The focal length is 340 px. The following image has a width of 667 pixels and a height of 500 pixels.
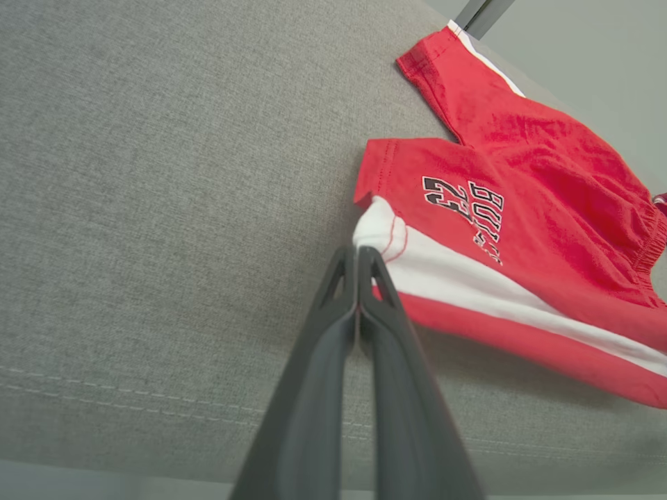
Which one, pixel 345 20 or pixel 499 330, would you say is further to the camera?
pixel 345 20

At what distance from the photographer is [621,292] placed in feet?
0.87

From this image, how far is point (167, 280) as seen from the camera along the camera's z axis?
0.511ft

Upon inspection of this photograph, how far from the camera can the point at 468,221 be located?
19.6 cm

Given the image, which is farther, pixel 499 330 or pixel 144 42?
pixel 144 42

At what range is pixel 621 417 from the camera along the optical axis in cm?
26.8

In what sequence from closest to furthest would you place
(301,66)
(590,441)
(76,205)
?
(76,205) → (301,66) → (590,441)

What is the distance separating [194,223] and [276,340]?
0.230 feet

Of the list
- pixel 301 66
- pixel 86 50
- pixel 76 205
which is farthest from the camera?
pixel 301 66

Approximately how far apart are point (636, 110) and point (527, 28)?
397 mm

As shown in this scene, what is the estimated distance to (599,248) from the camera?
0.951ft

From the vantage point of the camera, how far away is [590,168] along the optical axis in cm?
32.6

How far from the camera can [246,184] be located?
0.18 meters

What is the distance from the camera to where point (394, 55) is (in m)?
0.28

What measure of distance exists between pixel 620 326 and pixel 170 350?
263 mm

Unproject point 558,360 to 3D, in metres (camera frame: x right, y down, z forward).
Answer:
(0.123, 0.061, 0.181)

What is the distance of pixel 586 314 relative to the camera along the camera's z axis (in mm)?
194

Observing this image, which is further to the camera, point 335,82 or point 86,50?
point 335,82

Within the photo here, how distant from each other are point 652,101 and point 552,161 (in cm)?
85.2

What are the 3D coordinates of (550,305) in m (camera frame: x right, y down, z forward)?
(0.118, 0.030, 0.179)

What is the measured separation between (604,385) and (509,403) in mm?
58

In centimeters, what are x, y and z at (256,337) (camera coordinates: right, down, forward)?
(-3.7, 4.2, 16.8)

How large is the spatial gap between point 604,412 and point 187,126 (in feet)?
1.19
